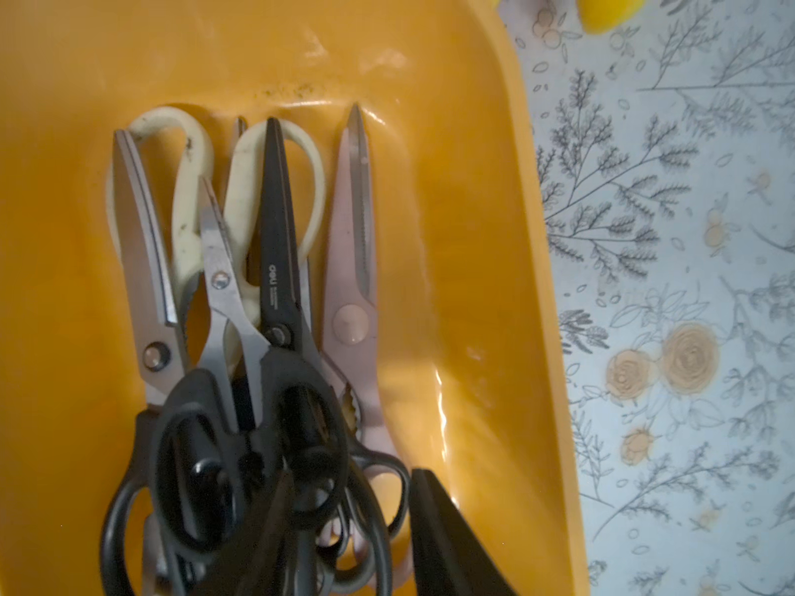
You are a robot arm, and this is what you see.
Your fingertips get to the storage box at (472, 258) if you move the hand 4 cm to the right, 4 cm up and 6 cm forward.
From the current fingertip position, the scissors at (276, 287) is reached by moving 3 cm to the left, 4 cm up and 4 cm forward.
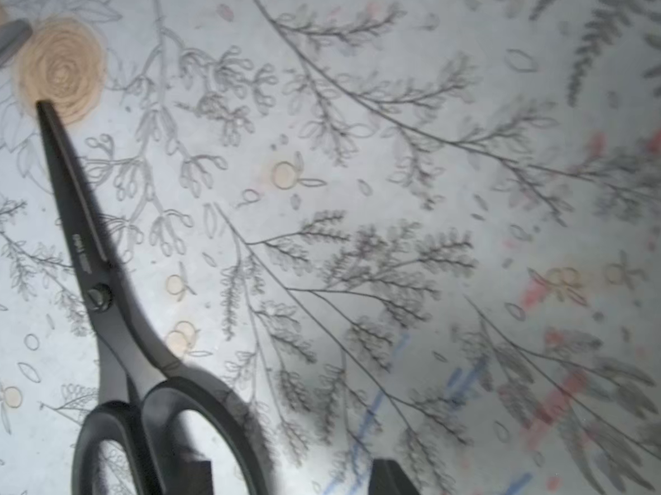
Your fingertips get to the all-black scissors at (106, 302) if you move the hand 7 cm to the left, 2 cm up and 5 cm forward.
